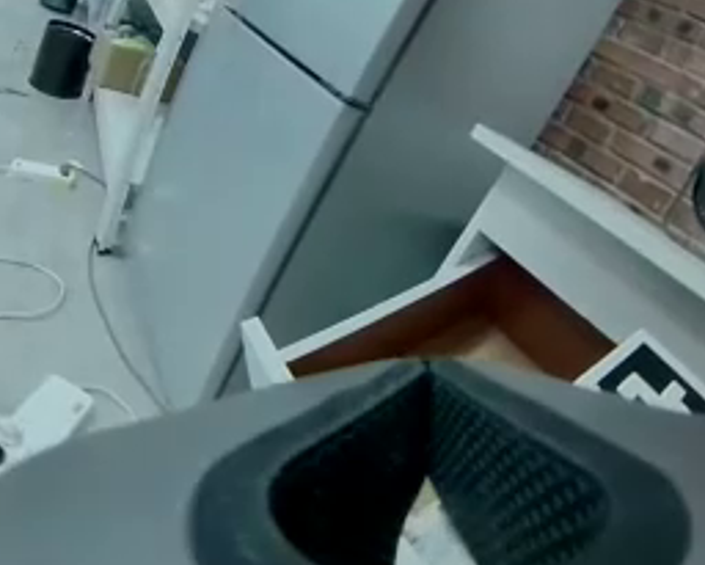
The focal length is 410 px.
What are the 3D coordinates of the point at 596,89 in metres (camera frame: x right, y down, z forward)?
(0.531, -0.401, 0.738)

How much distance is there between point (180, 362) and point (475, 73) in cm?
70.5

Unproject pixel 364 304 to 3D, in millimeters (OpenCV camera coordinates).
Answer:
(23, 42, 799)

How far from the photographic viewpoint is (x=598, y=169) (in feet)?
2.50

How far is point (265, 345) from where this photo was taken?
0.28m

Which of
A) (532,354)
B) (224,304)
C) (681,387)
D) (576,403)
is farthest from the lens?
(224,304)

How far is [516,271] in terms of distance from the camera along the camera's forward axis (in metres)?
0.44

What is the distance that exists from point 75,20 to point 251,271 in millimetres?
2721

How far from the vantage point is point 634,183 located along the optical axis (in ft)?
2.33

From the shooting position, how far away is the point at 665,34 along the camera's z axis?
0.61 metres

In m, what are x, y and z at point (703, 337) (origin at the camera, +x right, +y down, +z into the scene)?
(0.257, 0.058, 0.256)

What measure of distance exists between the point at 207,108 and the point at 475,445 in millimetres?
734

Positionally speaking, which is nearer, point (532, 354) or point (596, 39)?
point (532, 354)

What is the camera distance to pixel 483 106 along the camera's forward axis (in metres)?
0.60

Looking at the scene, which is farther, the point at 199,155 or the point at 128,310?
the point at 128,310

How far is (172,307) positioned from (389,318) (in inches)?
21.42

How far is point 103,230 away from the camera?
0.99 metres

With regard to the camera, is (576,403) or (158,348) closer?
(576,403)

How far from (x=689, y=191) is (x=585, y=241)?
55.3 centimetres

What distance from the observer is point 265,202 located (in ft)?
1.85

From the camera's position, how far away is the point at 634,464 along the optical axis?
5.8cm

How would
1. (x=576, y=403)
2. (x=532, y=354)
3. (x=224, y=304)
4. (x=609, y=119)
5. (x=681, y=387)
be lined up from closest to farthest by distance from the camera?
1. (x=576, y=403)
2. (x=681, y=387)
3. (x=532, y=354)
4. (x=224, y=304)
5. (x=609, y=119)

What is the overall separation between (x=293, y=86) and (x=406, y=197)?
0.814 ft
